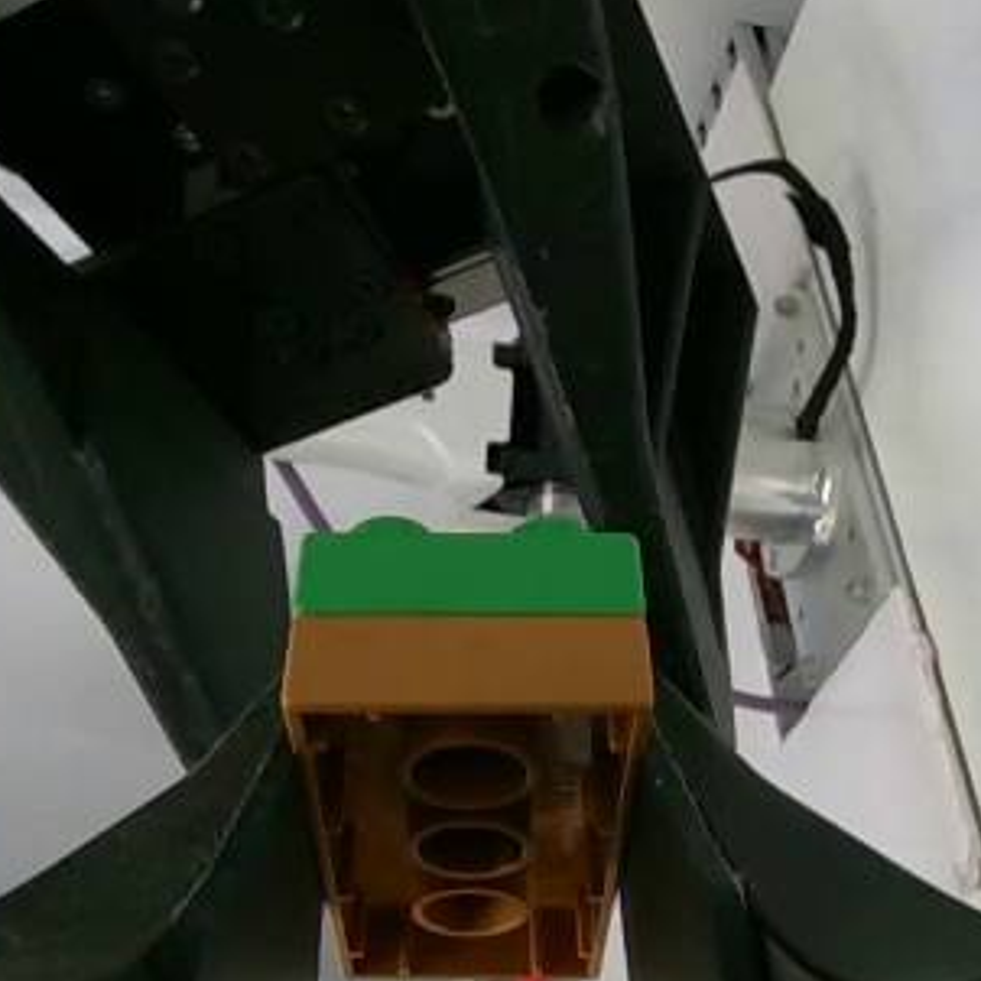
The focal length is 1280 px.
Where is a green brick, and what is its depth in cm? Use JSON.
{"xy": [384, 566], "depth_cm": 11.6}
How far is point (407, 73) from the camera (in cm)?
16.9
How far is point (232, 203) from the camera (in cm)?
18.1
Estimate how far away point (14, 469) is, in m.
0.165
